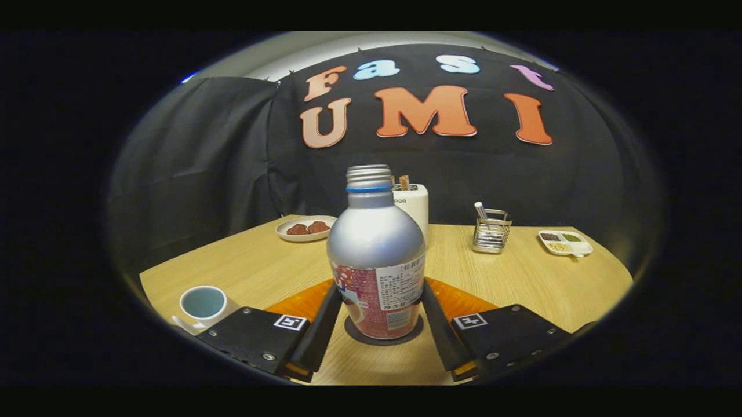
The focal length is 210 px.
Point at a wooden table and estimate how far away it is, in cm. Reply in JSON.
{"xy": [522, 278], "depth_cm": 22.9}
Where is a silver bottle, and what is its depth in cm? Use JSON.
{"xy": [377, 243], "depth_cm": 9.7}
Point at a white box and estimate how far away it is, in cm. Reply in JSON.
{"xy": [414, 205], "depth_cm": 33.1}
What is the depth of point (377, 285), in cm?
10.3
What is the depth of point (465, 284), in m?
0.240
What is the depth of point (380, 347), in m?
0.141
